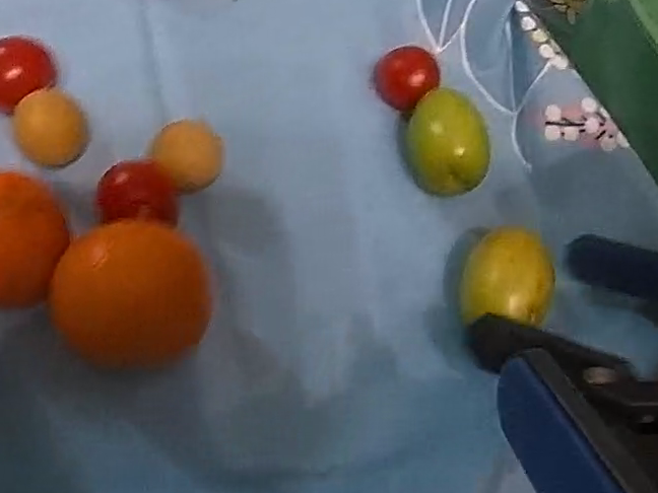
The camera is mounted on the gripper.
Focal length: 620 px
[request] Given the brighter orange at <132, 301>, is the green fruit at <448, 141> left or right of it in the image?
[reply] right
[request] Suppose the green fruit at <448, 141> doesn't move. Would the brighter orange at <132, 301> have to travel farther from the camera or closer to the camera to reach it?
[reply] farther
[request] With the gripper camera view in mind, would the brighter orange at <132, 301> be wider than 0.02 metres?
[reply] yes
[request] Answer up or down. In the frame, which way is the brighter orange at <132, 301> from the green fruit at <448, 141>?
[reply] down
